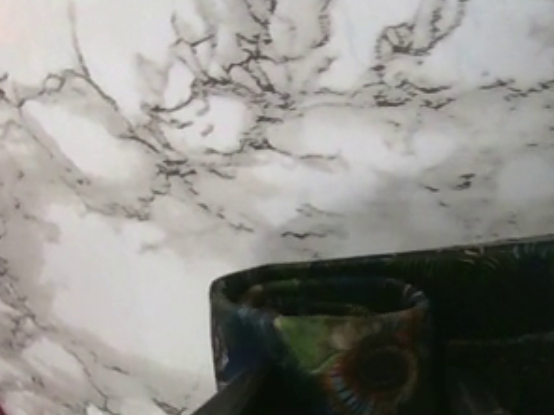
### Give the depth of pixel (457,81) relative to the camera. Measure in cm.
Looks like 13.4 cm.

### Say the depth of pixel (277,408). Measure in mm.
I'd estimate 132 mm.

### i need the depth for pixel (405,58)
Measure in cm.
I'd estimate 14.0 cm.

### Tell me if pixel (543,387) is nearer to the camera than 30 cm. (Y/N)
Y

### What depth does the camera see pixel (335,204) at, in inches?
Roughly 6.5 in.

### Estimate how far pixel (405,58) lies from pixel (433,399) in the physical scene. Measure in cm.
Looks like 6.4 cm.

